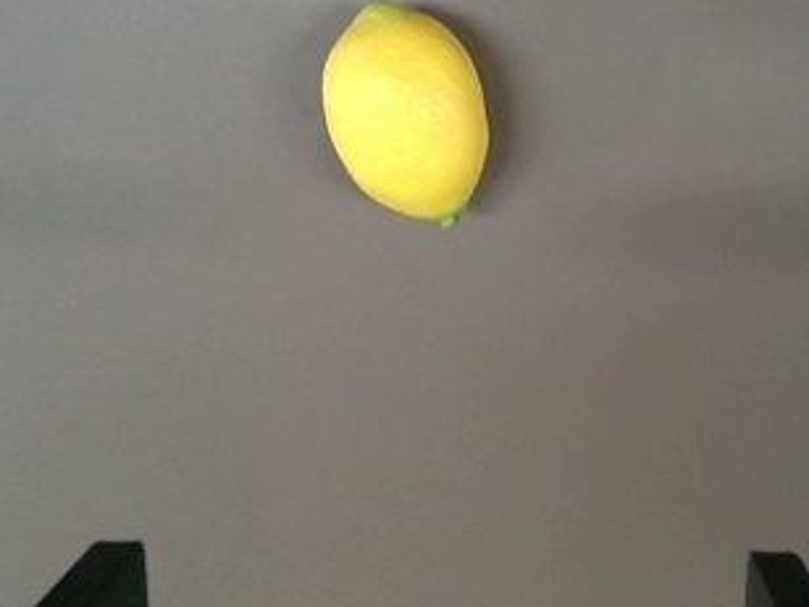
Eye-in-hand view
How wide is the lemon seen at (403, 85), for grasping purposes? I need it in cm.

approx. 6.5 cm

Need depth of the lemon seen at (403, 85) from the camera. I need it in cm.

approx. 38.8 cm

